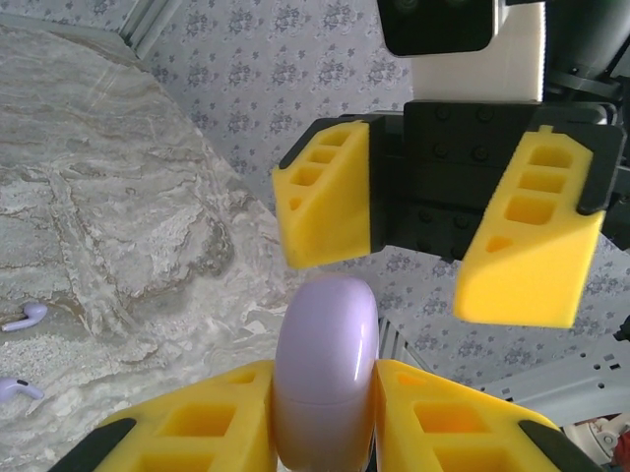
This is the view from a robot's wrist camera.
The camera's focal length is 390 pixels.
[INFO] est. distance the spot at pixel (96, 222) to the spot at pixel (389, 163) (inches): 14.5
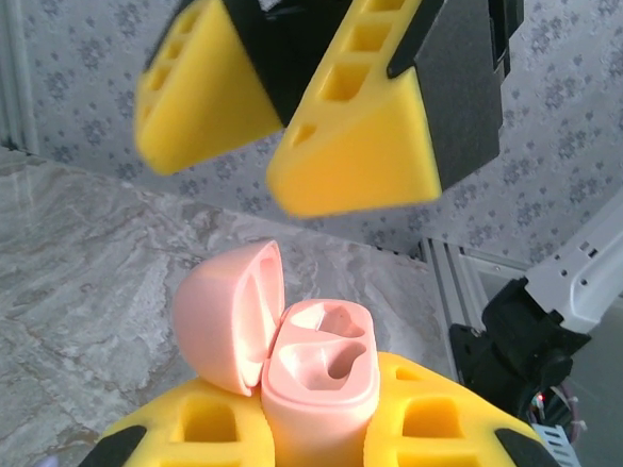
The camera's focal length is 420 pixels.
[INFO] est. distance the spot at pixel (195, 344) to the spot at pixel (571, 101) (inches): 27.9
